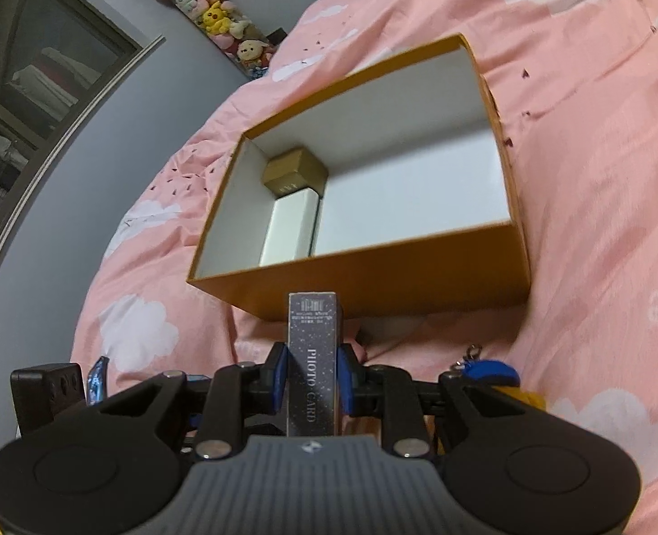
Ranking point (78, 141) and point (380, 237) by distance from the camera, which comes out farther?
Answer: point (78, 141)
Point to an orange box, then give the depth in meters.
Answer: (378, 283), 0.25 m
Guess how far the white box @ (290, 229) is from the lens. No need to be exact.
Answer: 0.40 m
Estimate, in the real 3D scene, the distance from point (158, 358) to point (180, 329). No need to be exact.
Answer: 0.04 m
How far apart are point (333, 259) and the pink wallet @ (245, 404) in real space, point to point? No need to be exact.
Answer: no pink wallet in this image
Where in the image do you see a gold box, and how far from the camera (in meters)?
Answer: (294, 170), 0.39 m
